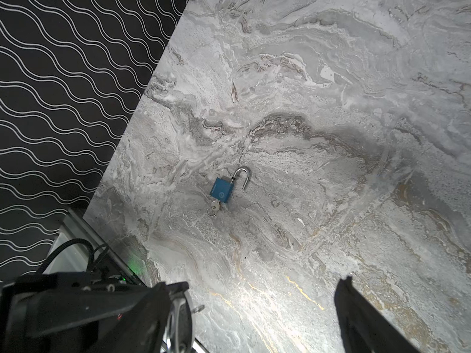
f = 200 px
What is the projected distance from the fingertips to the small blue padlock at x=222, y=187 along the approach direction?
10.5 inches or so.
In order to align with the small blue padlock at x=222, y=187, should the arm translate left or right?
Left for the small blue padlock at x=222, y=187.
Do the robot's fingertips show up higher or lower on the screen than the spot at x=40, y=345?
In the image, the robot's fingertips appear higher than the spot at x=40, y=345.
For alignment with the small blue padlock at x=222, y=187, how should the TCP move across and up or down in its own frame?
Shift 2.0 inches left and 3.9 inches down.
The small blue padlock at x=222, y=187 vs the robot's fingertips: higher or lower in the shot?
In the shot, the small blue padlock at x=222, y=187 appears higher than the robot's fingertips.
